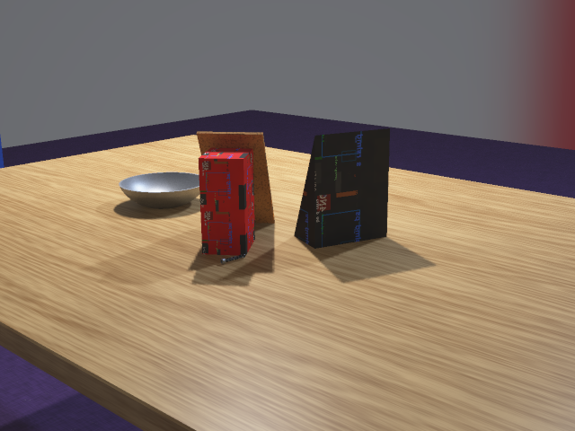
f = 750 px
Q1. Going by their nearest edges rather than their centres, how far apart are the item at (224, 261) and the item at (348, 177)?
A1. 4 in.

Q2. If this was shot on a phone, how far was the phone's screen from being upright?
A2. 16 degrees.

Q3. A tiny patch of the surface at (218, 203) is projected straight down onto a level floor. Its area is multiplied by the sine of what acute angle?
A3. 0 degrees.

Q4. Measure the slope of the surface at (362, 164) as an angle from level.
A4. 90 degrees.

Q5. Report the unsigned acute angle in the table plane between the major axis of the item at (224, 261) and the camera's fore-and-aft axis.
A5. 51 degrees.

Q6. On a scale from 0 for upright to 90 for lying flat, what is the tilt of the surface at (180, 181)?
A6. 37 degrees.

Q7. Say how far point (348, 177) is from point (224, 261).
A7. 8 in.

